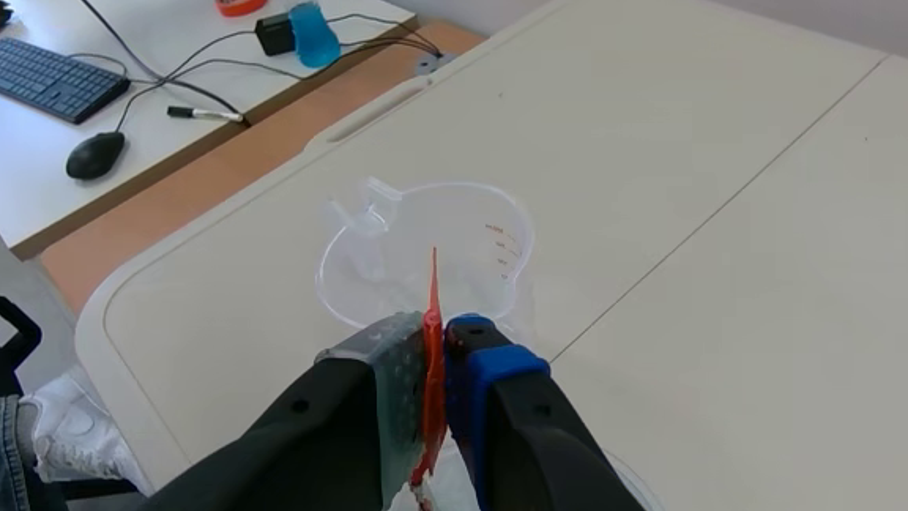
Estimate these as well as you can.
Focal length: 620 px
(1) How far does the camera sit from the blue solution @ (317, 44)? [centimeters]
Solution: I'd estimate 96.6 cm.
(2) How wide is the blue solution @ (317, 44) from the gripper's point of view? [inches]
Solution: Approximately 2.3 in.
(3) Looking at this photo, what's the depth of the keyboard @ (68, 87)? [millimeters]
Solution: About 1019 mm from the camera.
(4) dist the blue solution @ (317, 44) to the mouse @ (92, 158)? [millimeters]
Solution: approx 370 mm
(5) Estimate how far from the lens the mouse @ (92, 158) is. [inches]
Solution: Looks like 34.0 in.
